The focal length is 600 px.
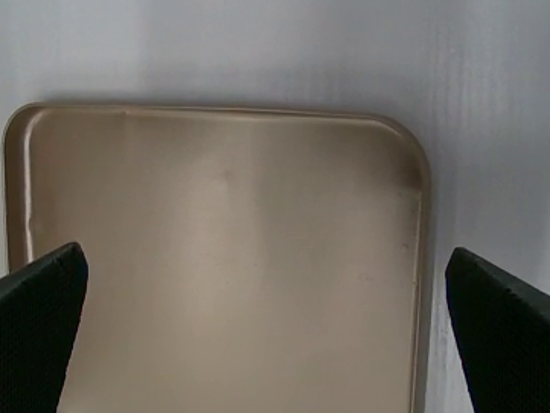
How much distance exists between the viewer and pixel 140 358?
0.267 metres

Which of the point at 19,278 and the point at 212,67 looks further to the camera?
the point at 212,67

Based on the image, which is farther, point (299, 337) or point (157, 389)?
point (157, 389)

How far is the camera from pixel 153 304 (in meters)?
0.259

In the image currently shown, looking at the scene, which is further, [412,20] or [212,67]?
[212,67]

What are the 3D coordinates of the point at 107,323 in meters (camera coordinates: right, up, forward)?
(-0.076, -0.053, 0.271)

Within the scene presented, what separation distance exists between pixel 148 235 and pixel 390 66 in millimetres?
122

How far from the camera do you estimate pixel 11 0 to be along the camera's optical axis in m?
0.262

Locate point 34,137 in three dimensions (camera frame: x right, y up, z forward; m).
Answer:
(-0.109, 0.031, 0.269)

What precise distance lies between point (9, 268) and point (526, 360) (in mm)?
246

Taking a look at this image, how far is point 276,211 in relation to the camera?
22.8 cm

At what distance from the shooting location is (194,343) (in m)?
0.254

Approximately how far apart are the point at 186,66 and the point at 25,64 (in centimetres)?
8.4

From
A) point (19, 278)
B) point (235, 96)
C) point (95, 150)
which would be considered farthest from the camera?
point (95, 150)

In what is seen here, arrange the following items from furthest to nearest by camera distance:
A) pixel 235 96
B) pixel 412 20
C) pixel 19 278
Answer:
pixel 235 96 → pixel 412 20 → pixel 19 278

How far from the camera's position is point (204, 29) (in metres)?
0.227

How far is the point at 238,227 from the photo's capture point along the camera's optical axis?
9.27 inches

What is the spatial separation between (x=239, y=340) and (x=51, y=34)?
154mm

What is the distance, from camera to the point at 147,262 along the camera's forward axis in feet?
0.841

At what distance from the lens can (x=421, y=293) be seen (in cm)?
21.0

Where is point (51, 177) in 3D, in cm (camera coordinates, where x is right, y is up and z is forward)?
(-10.2, 1.3, 27.0)

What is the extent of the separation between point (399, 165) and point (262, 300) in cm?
7.7

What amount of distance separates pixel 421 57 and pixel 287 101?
0.050 m
